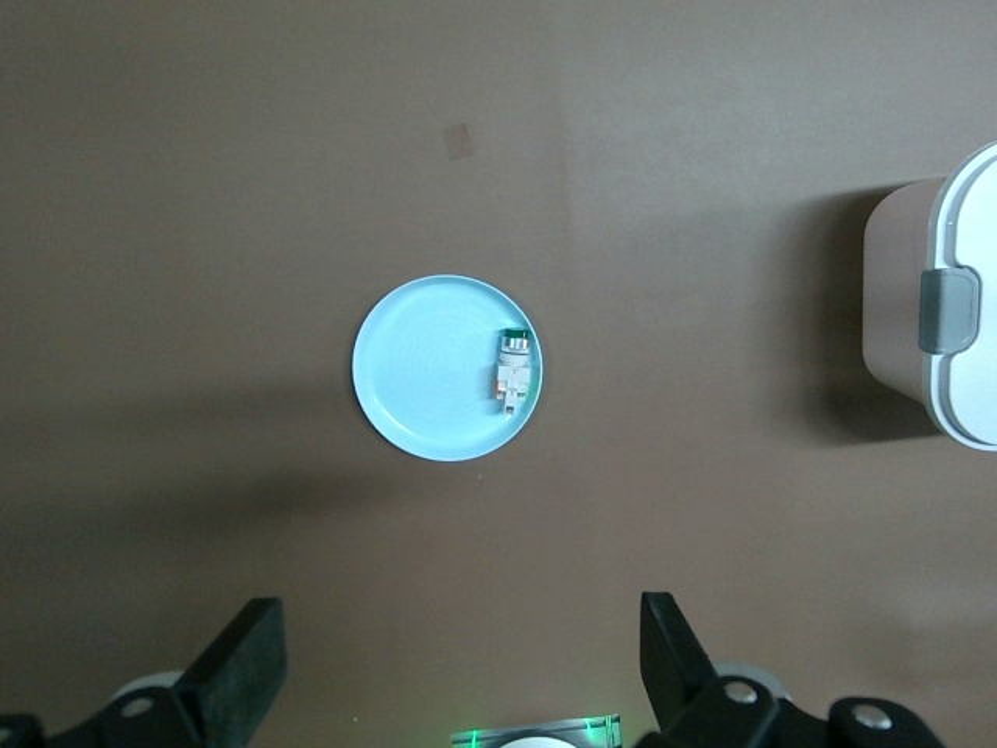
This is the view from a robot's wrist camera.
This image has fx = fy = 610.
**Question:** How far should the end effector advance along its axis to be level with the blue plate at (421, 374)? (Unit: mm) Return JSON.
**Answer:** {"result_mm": 437}

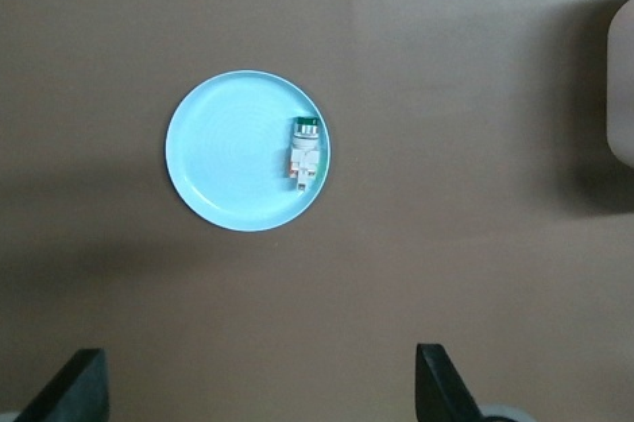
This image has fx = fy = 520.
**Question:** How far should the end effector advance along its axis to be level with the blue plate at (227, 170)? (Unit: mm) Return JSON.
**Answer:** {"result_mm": 440}

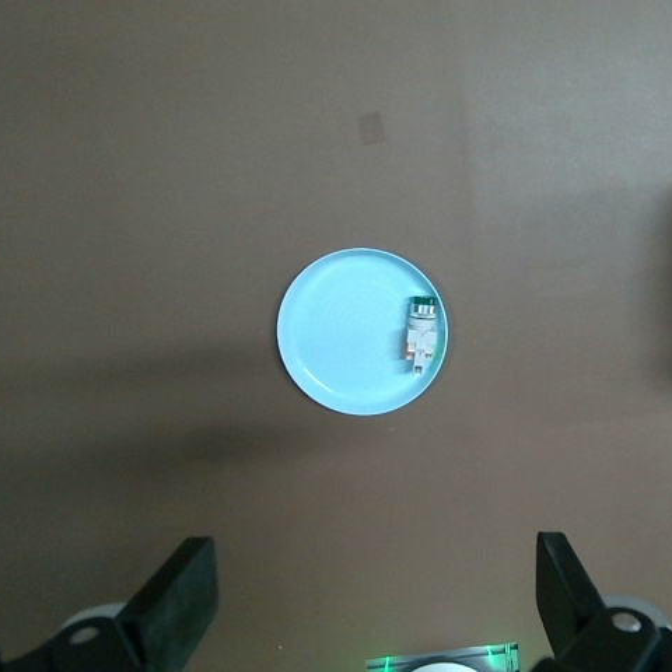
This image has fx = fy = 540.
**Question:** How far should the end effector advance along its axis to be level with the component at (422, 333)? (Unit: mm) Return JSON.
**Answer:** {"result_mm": 410}

